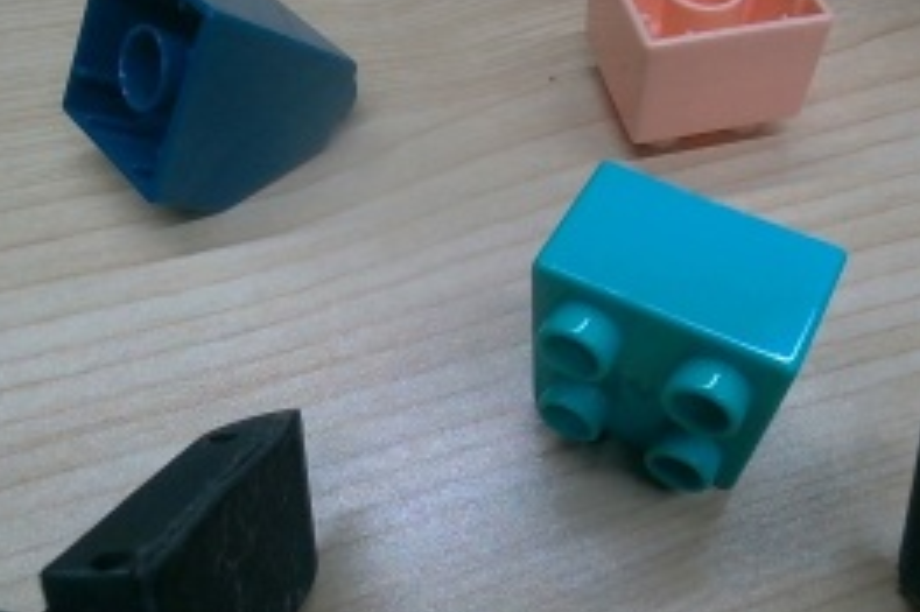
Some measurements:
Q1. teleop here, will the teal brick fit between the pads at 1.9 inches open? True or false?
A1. True

